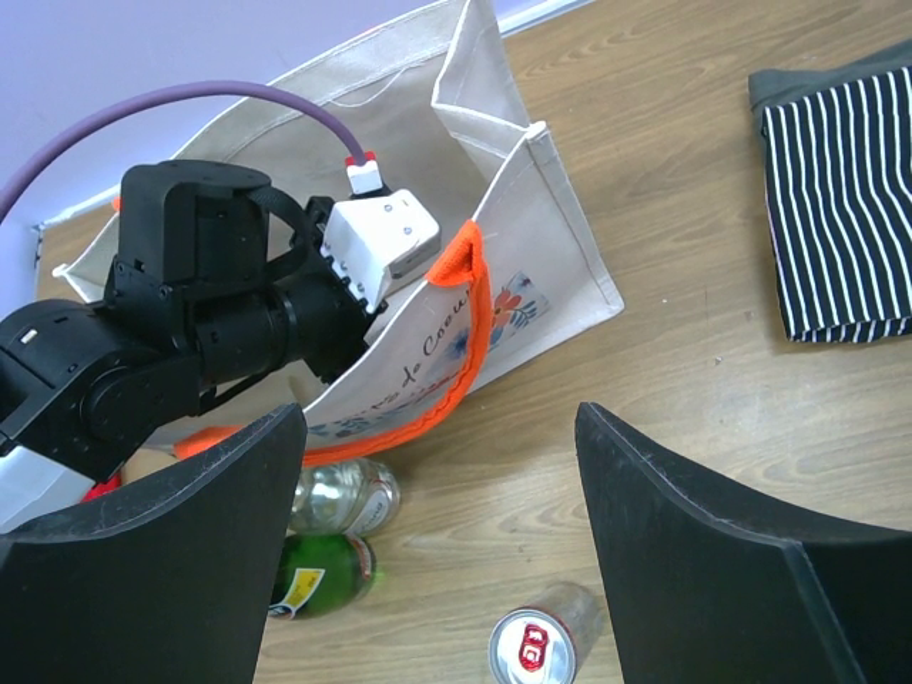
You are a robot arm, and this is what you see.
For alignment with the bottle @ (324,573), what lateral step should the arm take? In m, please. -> From here, 0.097 m to the left.
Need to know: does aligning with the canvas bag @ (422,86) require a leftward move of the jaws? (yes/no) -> yes
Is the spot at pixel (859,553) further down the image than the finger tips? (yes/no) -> Yes.
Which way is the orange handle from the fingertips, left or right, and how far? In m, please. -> I'd say 0.008 m to the right.
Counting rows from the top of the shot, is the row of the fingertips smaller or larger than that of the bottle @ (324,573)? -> The row number is smaller for the fingertips.
